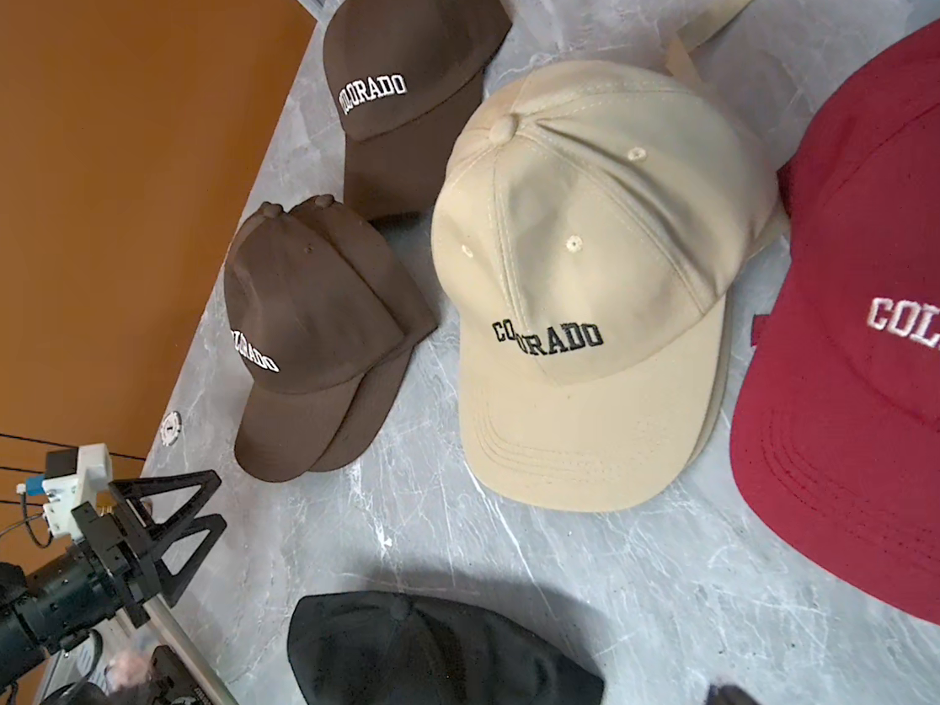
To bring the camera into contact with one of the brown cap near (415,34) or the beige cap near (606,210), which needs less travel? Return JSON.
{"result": "the beige cap"}
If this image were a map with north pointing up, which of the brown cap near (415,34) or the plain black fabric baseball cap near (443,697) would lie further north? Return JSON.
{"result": "the brown cap"}
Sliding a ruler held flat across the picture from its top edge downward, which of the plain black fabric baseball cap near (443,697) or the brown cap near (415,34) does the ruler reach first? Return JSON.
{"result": "the brown cap"}
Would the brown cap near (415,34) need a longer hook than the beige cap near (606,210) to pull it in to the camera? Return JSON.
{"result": "yes"}
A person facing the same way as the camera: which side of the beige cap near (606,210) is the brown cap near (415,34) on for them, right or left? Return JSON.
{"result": "left"}
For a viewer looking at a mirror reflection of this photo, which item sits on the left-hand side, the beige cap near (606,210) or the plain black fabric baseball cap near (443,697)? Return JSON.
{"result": "the beige cap"}
